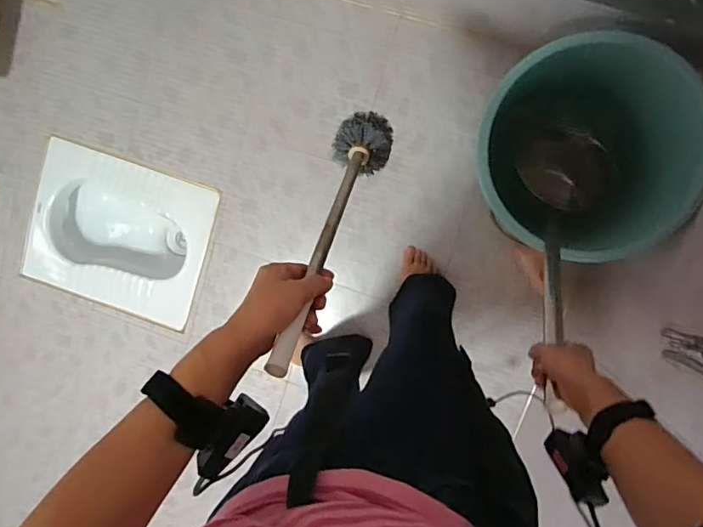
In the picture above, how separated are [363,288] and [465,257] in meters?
0.266

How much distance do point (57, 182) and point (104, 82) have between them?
0.299 meters

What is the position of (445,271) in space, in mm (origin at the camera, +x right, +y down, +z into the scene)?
(234, 19, 1238)

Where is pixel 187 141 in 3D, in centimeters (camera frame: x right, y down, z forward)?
(-41.7, -31.0, 119.3)

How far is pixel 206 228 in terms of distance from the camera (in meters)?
1.258

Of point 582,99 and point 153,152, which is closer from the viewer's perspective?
point 582,99

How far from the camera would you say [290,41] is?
3.737 ft

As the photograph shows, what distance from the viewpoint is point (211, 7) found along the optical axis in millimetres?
1125

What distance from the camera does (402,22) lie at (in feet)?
3.672

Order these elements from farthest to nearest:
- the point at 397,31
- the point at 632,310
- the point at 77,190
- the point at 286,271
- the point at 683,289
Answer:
the point at 77,190 → the point at 397,31 → the point at 632,310 → the point at 683,289 → the point at 286,271

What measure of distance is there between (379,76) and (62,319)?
1.085m

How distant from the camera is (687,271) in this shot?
81.3 cm

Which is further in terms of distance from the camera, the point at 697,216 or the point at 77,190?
the point at 77,190

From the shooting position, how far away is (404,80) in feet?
3.799

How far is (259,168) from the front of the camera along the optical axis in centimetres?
121.3

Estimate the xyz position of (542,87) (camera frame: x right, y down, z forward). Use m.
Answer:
(0.385, -0.356, 0.993)

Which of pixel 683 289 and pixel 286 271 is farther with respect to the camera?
pixel 683 289

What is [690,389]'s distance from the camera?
0.719m

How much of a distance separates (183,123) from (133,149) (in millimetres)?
147

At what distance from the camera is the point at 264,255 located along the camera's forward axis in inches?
47.88

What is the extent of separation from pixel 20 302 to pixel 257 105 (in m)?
0.869

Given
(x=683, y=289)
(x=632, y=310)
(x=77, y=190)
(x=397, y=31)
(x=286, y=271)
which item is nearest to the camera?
(x=286, y=271)
